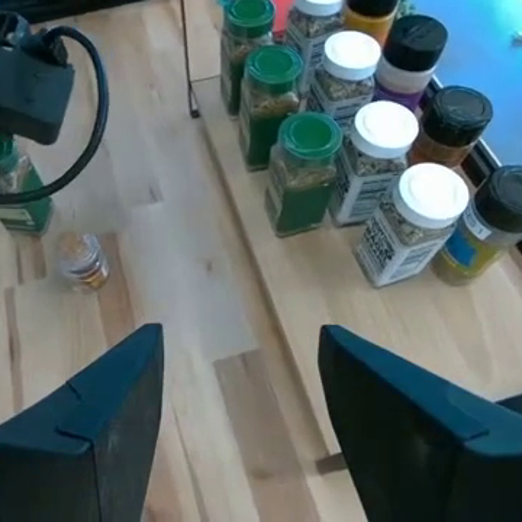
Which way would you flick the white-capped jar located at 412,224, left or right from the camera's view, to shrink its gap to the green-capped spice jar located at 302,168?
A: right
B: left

B

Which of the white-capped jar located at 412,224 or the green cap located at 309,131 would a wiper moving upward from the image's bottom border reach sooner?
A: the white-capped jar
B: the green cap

A

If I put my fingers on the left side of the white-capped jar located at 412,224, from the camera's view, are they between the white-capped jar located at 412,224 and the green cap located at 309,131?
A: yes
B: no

A

